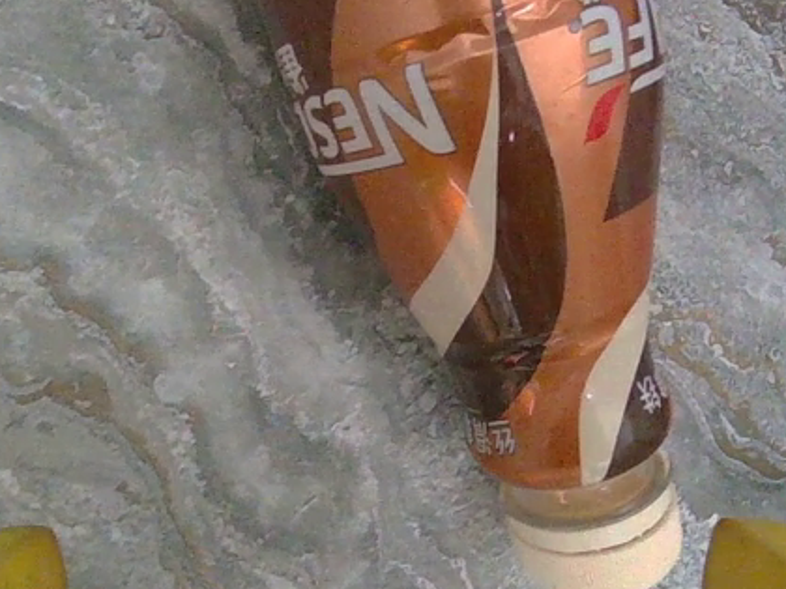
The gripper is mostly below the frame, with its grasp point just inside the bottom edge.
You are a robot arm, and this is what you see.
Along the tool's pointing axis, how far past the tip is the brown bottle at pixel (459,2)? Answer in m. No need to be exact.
0.03 metres.
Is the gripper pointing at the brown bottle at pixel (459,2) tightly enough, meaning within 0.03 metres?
No.
